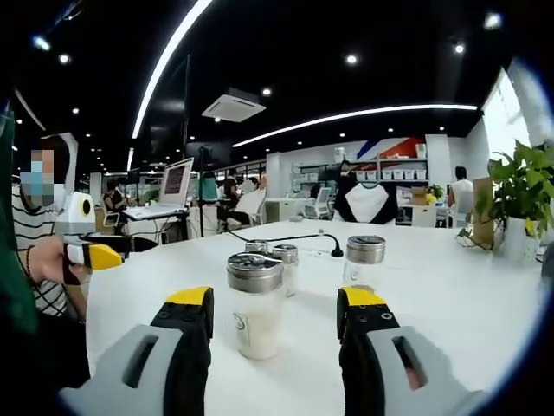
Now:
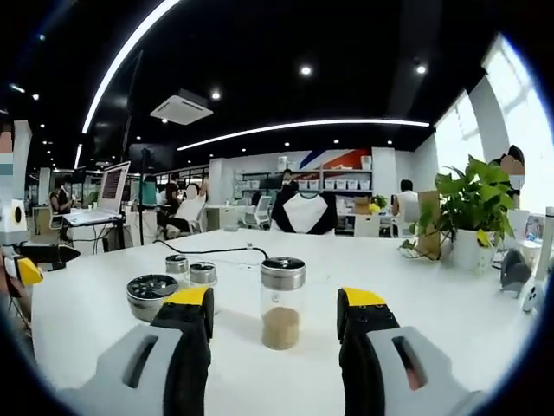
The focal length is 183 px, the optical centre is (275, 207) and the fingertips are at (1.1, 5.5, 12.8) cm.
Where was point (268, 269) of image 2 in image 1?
[354, 244]
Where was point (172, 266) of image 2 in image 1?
[253, 248]
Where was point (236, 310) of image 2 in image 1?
[311, 292]
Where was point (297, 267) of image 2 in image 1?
[378, 243]
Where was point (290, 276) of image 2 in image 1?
[373, 250]
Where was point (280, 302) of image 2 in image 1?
[358, 280]
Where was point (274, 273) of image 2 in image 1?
[359, 247]
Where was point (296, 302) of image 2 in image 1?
[373, 279]
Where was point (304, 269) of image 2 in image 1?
[384, 244]
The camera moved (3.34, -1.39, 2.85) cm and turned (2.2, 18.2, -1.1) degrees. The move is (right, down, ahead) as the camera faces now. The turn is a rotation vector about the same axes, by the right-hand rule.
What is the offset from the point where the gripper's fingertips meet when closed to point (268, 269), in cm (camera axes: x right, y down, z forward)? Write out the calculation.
Match in image 1: (354, 244)
Lens distortion: too large to triangulate
Estimated depth ≈ 19.5 cm
Right of the camera ≈ -0.8 cm
Down from the camera ≈ 6.9 cm
From the fingertips = (right, down, depth) − fingertips = (-0.8, 6.9, 19.5) − (1.1, 5.5, 12.8) = (-1.9, 1.4, 6.7) cm
Between the fingers? no
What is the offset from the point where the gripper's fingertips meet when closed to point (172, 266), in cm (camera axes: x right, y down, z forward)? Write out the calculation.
Match in image 1: (253, 248)
Lens distortion: too large to triangulate
Estimated depth ≈ 27.1 cm
Right of the camera ≈ -17.9 cm
Down from the camera ≈ 10.3 cm
From the fingertips = (right, down, depth) − fingertips = (-17.9, 10.3, 27.1) − (1.1, 5.5, 12.8) = (-19.0, 4.8, 14.3) cm
Between the fingers? no
